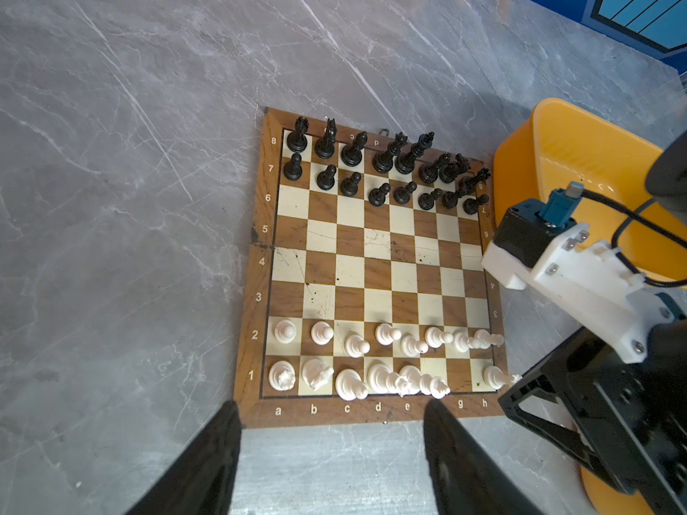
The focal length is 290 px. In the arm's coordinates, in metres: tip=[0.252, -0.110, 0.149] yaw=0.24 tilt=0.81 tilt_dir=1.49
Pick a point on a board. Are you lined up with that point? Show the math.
Board: at (377, 267)
Where the gripper would land, going straight down: (282, 384)
Gap right in the picture ≈ 0.082 m
Gap up in the picture ≈ 0.082 m
Picture right, in the arm's axes = (cos(yaw), sin(yaw)) = (cos(0.24), sin(0.24)) = (0.971, 0.238)
Picture up, in the arm's axes = (-sin(yaw), cos(yaw)) = (-0.238, 0.971)
Move = gap right · picture right + gap up · picture up = 0.082 · (0.971, 0.238) + 0.082 · (-0.238, 0.971) = (0.060, 0.099) m
Target = tip + move = (0.252, -0.110) + (0.060, 0.099) = (0.312, -0.011) m
Distance to move = √(0.060² + 0.099²) = 0.116 m
Lined up (within 0.02 m)? 0.116 ≥ 0.02, so no
